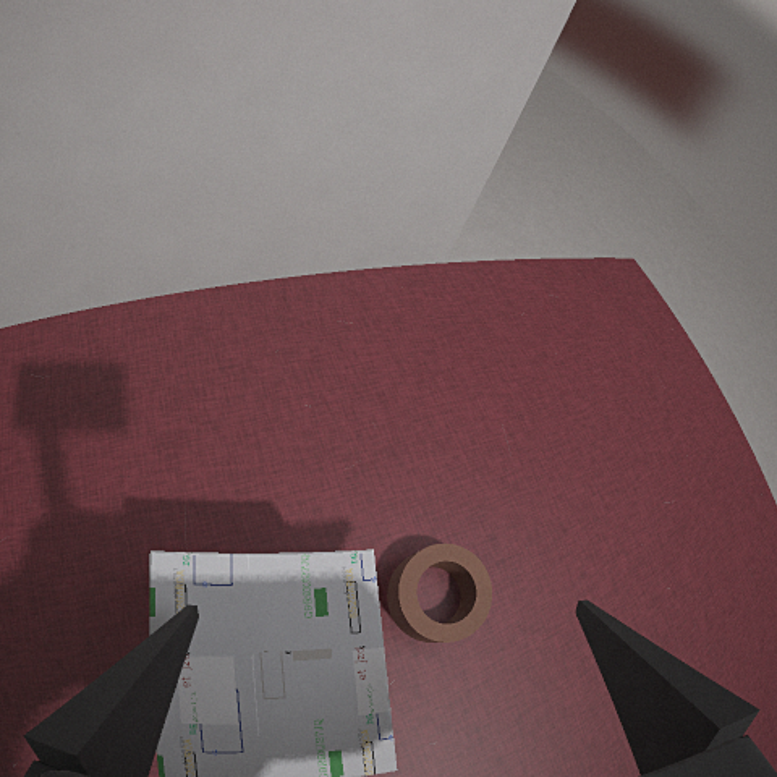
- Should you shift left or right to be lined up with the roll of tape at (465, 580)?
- I'd say right.
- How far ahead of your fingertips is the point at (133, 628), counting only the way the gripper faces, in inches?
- 2.1 inches in the pointing direction.
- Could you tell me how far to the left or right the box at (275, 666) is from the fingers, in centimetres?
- Something like 3.4 centimetres to the left.
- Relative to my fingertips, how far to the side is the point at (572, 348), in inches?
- Close to 6.4 inches to the right.
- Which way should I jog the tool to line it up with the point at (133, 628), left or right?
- The point at (133, 628)? left.
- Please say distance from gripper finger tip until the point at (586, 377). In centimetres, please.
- That's about 28.5 centimetres.
